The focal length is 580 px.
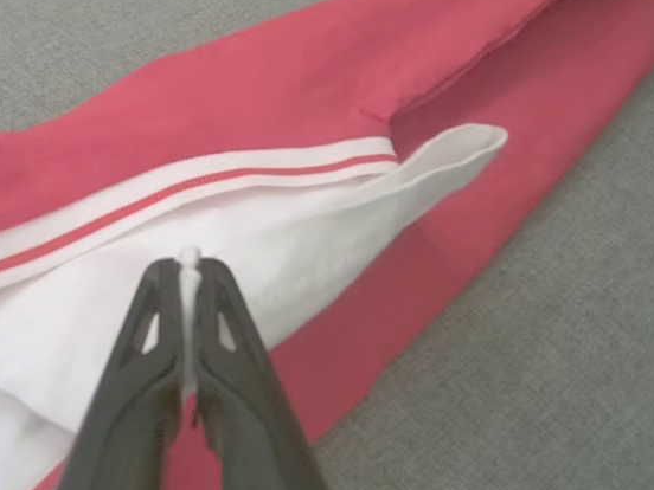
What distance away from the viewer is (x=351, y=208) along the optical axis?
5.69 inches

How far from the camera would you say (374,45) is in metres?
0.224

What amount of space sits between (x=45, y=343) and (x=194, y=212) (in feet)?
0.187

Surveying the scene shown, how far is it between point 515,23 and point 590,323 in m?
0.114

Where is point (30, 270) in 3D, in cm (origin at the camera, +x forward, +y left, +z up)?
(14.6, 8.0, -0.7)

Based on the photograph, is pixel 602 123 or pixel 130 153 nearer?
pixel 130 153

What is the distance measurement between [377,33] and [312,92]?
0.134ft

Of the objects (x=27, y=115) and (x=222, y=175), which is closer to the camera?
(x=222, y=175)

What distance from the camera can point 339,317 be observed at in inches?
7.19

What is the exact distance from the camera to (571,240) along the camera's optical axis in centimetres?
23.0

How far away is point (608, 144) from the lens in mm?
259

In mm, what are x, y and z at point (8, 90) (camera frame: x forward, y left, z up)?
(228, 137, 68)

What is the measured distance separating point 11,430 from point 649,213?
232 mm

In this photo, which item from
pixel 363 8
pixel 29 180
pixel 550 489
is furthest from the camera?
pixel 363 8

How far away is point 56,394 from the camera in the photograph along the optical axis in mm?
126

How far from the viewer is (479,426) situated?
0.611ft

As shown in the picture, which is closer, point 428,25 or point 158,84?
point 158,84

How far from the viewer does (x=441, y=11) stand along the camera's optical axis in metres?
0.242

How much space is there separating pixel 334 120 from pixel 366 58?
33mm

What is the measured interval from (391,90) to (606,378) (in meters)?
0.115

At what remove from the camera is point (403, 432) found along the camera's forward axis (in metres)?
0.180

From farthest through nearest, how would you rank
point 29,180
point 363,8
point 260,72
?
point 363,8, point 260,72, point 29,180

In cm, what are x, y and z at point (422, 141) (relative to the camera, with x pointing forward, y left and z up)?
(21.9, -3.3, 3.7)
